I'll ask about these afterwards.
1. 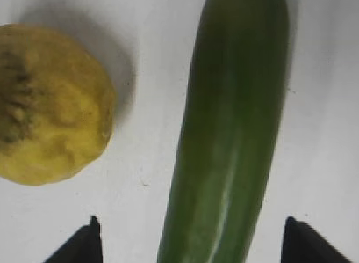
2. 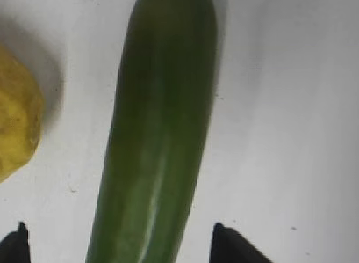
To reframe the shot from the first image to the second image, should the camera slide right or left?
right

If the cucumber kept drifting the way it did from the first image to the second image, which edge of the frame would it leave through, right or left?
left

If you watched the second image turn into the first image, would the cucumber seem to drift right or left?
right

